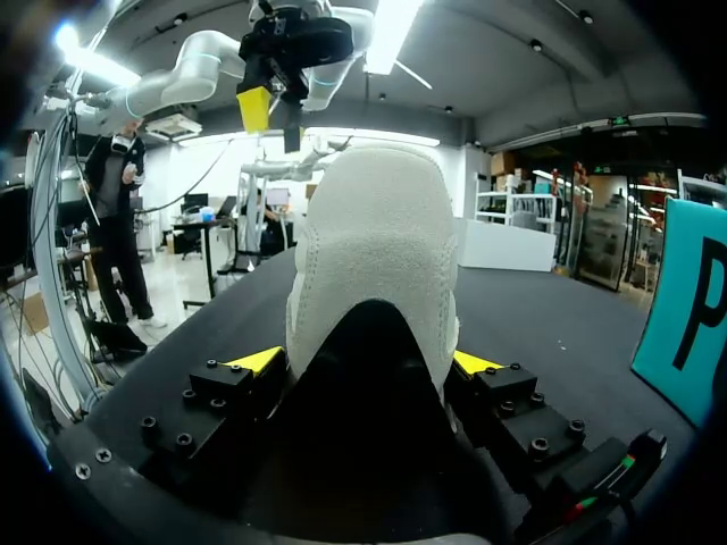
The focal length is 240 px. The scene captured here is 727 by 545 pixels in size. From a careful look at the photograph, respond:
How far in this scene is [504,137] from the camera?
365.7 centimetres

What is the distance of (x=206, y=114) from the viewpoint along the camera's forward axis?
368.0 centimetres

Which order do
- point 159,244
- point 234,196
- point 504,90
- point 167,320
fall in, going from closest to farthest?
point 167,320 < point 234,196 < point 504,90 < point 159,244

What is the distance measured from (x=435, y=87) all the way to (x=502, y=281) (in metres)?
4.543

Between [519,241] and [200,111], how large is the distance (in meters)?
6.254

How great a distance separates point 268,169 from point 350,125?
3.306 meters

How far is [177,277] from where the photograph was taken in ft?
8.005

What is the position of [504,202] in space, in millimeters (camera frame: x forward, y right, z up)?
(4083, 2765, 1294)

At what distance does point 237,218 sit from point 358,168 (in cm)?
234.3

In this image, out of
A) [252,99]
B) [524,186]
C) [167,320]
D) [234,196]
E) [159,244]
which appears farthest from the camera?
[159,244]

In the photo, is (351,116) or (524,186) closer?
(524,186)

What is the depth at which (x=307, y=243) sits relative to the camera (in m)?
0.078

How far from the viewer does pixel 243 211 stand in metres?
2.004

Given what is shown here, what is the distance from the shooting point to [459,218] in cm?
49.7

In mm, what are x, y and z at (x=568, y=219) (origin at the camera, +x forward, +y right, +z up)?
(2448, 2866, 679)

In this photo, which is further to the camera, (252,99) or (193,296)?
(193,296)

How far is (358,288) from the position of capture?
0.073m

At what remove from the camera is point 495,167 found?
14.004 ft

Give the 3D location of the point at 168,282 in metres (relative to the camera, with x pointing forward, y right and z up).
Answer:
(2.255, -2.454, -0.179)

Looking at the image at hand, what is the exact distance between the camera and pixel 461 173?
4609 mm

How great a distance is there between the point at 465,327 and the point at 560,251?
12.047 ft

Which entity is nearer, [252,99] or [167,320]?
[252,99]

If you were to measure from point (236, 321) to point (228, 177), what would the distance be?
512.4 centimetres
